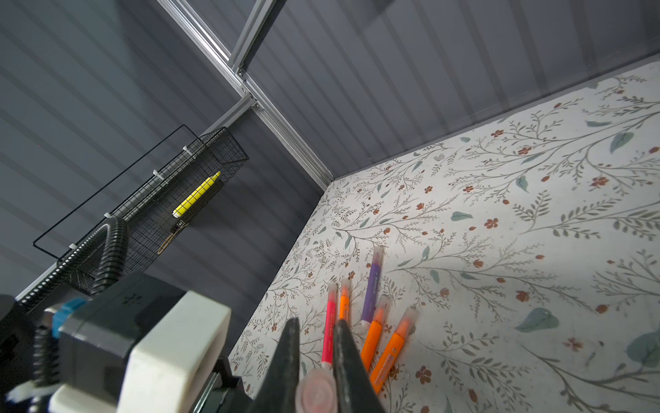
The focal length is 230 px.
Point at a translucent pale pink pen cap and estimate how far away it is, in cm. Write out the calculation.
Location: (409, 319)
Edges: (399, 335), (414, 309)
Apparent size = √((414 - 399)² + (335 - 309)²) = 30 px
Physical size ≈ 3.6 cm
Distance = focal length · physical size / apparent size = 230 · 3.6 / 30 = 27.6 cm
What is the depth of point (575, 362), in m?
0.18
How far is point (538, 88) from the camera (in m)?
0.41
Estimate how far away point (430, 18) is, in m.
0.41
